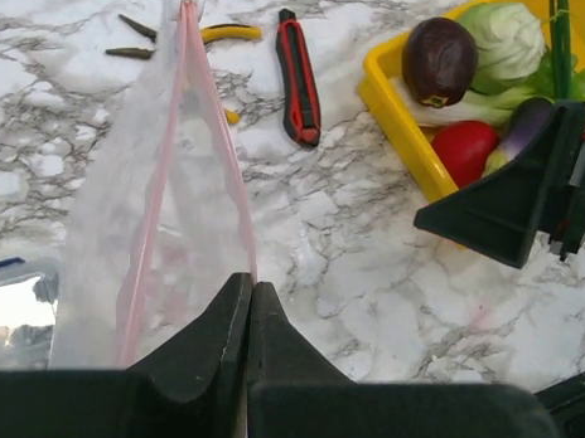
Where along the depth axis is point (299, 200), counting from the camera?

Point (299, 200) lies at roughly 51.7 centimeters from the camera.

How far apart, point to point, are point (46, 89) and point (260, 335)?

The vector from point (46, 89) to point (260, 335) has a length of 46.4 centimeters.

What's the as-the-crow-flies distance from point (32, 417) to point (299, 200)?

The real-world distance between point (32, 417) and point (299, 200) is approximately 48.9 centimeters.

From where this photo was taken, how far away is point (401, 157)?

Seen from the camera, point (401, 157) lies at a depth of 55.7 centimeters.

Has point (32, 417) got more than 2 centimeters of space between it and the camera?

yes

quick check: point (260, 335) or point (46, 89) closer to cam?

Of point (260, 335) and point (46, 89), the shallower in depth is point (260, 335).

